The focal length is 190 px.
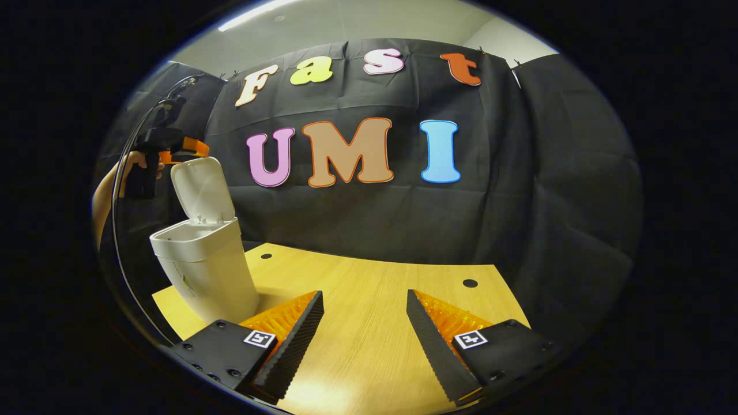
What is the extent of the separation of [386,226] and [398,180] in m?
0.197

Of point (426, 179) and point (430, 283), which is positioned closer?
point (430, 283)

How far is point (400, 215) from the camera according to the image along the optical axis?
68.9 cm

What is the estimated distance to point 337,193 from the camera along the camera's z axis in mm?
714

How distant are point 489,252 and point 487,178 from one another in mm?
332

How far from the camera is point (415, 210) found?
26.50 inches

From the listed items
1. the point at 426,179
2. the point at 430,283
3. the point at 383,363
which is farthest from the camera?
the point at 426,179

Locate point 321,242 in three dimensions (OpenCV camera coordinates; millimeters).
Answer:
(-184, 80, 782)

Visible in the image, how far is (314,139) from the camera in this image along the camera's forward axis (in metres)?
0.670

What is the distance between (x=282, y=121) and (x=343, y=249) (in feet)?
2.348

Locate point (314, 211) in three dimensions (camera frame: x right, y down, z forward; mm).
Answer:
(-206, -69, 751)

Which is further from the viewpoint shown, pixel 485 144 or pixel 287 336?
pixel 485 144

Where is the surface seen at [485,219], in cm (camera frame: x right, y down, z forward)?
(46.0, -2.9, 62.7)

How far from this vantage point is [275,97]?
65.6 cm

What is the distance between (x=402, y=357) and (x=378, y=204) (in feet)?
1.856

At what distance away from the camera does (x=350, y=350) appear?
280mm

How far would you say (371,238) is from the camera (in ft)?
2.406

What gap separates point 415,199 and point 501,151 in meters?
0.429

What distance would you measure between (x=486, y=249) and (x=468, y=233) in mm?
120

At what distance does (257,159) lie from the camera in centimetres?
74.9

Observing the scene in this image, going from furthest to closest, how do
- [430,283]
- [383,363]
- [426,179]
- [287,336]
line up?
[426,179] → [430,283] → [383,363] → [287,336]

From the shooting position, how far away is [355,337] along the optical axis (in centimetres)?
31.6

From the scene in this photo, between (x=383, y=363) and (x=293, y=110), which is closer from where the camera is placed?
(x=383, y=363)
